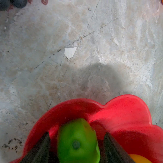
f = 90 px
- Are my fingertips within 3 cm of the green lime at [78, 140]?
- Yes
